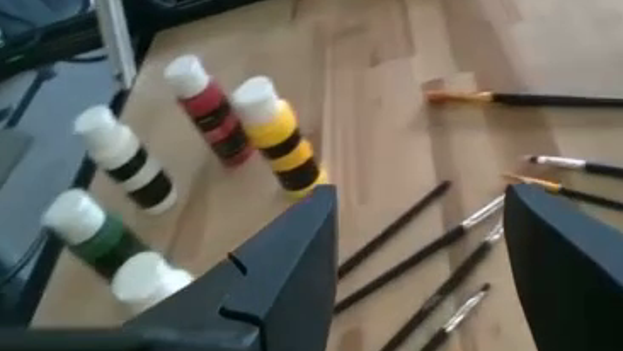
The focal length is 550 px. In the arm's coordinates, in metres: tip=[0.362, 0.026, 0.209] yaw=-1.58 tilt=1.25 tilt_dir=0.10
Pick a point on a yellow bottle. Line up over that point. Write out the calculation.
Yellow bottle: at (262, 109)
Going straight down, the gripper lands: below the image
Error right in the image: about -0.129 m
Error up in the image: about 0.205 m
Image right, in the arm's axes = (cos(yaw), sin(yaw)) = (cos(-1.58), sin(-1.58)) = (-0.009, -1.000)
Image up, in the arm's axes = (-sin(yaw), cos(yaw)) = (1.000, -0.009)
Move = error right * image right + error up * image up = -0.129 * (-0.009, -1.000) + 0.205 * (1.000, -0.009) = (0.206, 0.127) m
Target = tip + move = (0.362, 0.026) + (0.206, 0.127) = (0.568, 0.153) m
Distance to move = sqrt(0.206^2 + 0.127^2) = 0.242 m
Lined up already (within 0.02 m)? 0.242 >= 0.02, so no
